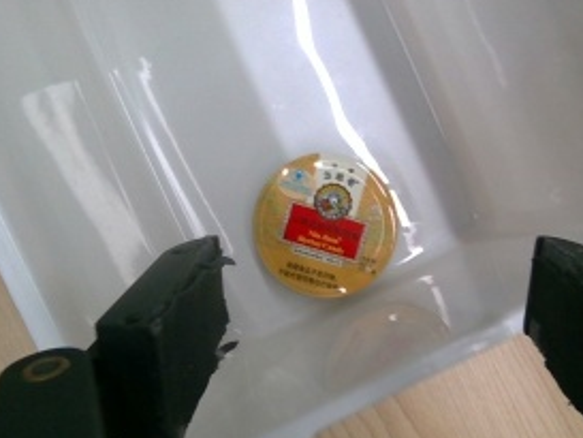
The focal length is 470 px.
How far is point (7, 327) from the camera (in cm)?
23.7
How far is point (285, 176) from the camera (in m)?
0.217
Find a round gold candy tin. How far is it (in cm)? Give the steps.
Pixel: (325, 214)
Endpoints: (255, 225), (396, 225)
Apparent size = 396 - 255 = 141 px
Real size ≈ 6.7 cm
Distance from the camera = focal length × real size / apparent size = 470 × 6.7 / 141 = 22.3 cm
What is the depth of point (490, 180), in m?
0.247
